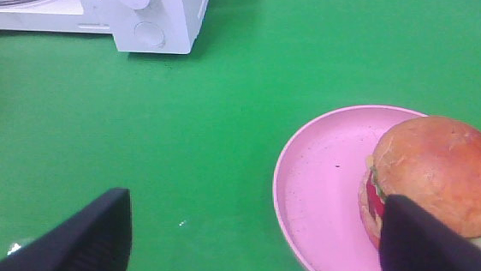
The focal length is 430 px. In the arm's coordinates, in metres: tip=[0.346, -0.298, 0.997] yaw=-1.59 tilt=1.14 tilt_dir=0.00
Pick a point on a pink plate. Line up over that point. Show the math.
Pink plate: at (320, 168)
Where the gripper would land: below the picture
Offset right in the picture ≈ 0.059 m
Offset up in the picture ≈ 0.188 m
Picture right, in the arm's axes = (cos(yaw), sin(yaw)) = (cos(-1.59), sin(-1.59)) = (-0.019, -1.000)
Picture up, in the arm's axes = (-sin(yaw), cos(yaw)) = (1.000, -0.019)
Move = offset right × picture right + offset up × picture up = 0.059 × (-0.019, -1.000) + 0.188 × (1.000, -0.019) = (0.187, -0.063) m
Goal = tip + move = (0.346, -0.298) + (0.187, -0.063) = (0.533, -0.361) m
Distance to move = √(0.187² + (-0.063)²) = 0.197 m
Lined up already (within 0.02 m)? 0.197 ≥ 0.02, so no
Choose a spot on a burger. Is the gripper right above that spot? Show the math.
Burger: at (436, 161)
Where the gripper would land: below the picture
Offset right in the picture ≈ 0.124 m
Offset up in the picture ≈ 0.121 m
Picture right, in the arm's axes = (cos(yaw), sin(yaw)) = (cos(-1.59), sin(-1.59)) = (-0.019, -1.000)
Picture up, in the arm's axes = (-sin(yaw), cos(yaw)) = (1.000, -0.019)
Move = offset right × picture right + offset up × picture up = 0.124 × (-0.019, -1.000) + 0.121 × (1.000, -0.019) = (0.119, -0.126) m
Goal = tip + move = (0.346, -0.298) + (0.119, -0.126) = (0.465, -0.424) m
Distance to move = √(0.119² + (-0.126)²) = 0.173 m
Lined up (within 0.02 m)? 0.173 ≥ 0.02, so no
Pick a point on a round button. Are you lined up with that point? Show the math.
Round button: at (149, 33)
Where the gripper would land: below the picture
Offset right in the picture ≈ -0.128 m
Offset up in the picture ≈ 0.356 m
Picture right, in the arm's axes = (cos(yaw), sin(yaw)) = (cos(-1.59), sin(-1.59)) = (-0.019, -1.000)
Picture up, in the arm's axes = (-sin(yaw), cos(yaw)) = (1.000, -0.019)
Move = offset right × picture right + offset up × picture up = -0.128 × (-0.019, -1.000) + 0.356 × (1.000, -0.019) = (0.358, 0.121) m
Goal = tip + move = (0.346, -0.298) + (0.358, 0.121) = (0.704, -0.177) m
Distance to move = √(0.358² + 0.121²) = 0.378 m
Lined up (within 0.02 m)? 0.378 ≥ 0.02, so no
